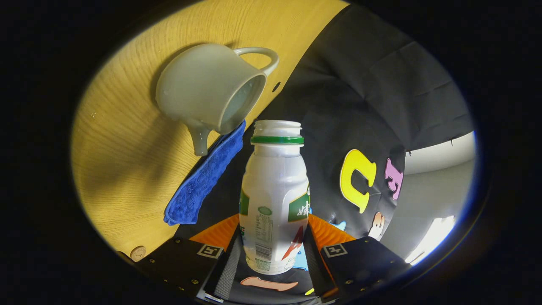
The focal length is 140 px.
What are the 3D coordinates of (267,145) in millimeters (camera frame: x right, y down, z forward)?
(-2, -8, 85)

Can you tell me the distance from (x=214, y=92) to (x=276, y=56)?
72 mm

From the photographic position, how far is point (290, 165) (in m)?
0.09

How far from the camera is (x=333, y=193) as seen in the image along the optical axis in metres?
0.52

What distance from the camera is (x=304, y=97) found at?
514 millimetres

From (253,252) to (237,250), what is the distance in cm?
2.4

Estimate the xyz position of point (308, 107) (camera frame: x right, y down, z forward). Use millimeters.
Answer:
(160, -234, 526)

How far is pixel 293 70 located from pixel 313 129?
322 millimetres

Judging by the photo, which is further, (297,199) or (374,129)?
(374,129)

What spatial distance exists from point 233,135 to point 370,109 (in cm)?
68.8

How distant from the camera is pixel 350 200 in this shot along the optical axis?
53.8 cm

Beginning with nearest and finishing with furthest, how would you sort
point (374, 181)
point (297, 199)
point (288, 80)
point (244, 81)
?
point (244, 81)
point (297, 199)
point (288, 80)
point (374, 181)

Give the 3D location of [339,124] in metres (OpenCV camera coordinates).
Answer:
(0.315, -0.162, 0.552)

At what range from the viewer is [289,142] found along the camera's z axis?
8.4 cm

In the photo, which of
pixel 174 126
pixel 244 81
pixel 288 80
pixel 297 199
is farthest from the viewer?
pixel 288 80

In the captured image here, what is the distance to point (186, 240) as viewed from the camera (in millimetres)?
61

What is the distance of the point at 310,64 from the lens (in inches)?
18.22

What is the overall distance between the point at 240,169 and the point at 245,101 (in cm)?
40.3

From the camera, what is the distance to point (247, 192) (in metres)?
0.09

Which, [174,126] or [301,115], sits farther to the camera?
[301,115]

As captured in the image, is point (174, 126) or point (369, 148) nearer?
point (174, 126)

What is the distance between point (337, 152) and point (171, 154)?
627mm

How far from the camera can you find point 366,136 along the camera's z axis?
1.867 ft
